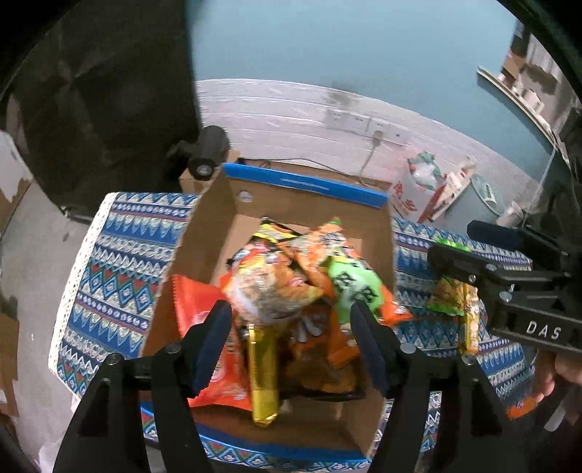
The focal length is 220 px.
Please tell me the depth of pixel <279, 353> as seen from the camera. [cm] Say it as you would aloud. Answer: Twenty-two centimetres.
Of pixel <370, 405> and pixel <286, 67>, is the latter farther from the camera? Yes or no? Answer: Yes.
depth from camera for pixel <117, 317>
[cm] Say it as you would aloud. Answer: Twenty-seven centimetres.
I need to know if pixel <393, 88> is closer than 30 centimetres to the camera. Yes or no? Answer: No.
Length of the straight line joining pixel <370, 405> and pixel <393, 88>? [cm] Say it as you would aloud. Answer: Eighty-seven centimetres.
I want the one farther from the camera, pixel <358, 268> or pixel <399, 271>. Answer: Pixel <399, 271>.
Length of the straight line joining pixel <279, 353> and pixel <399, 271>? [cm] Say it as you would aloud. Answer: Twenty-four centimetres.
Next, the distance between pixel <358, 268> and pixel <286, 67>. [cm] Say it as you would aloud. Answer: Seventy-four centimetres.
